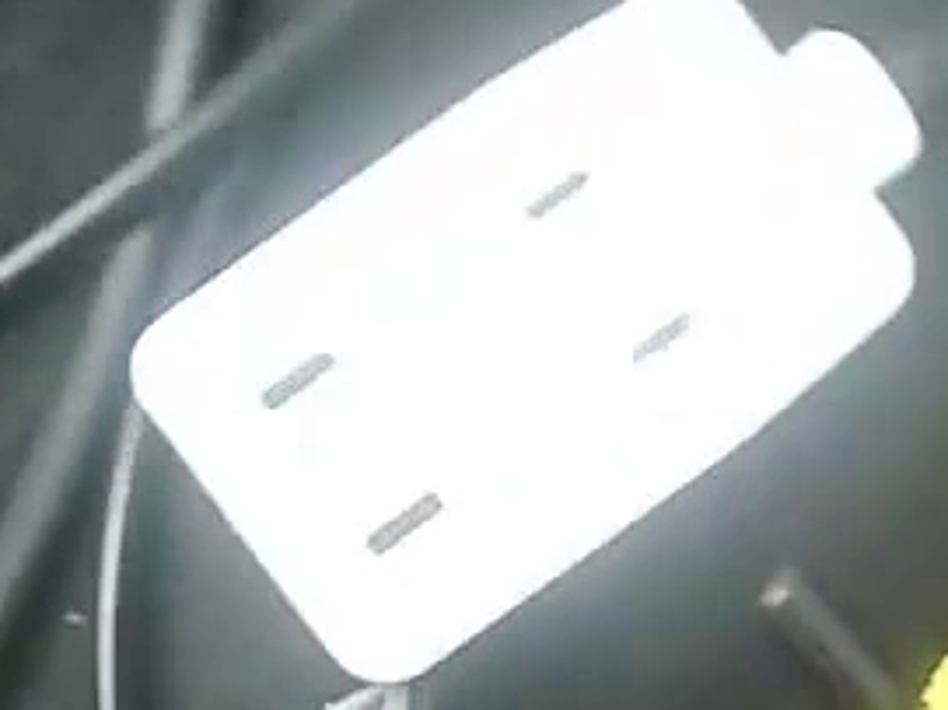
1. width of the white outlet?
A. 31 millimeters B. 55 millimeters
A
2. How far does the white outlet extend at its longest?
A. 58 millimeters B. 27 millimeters C. 12 millimeters D. 126 millimeters
A
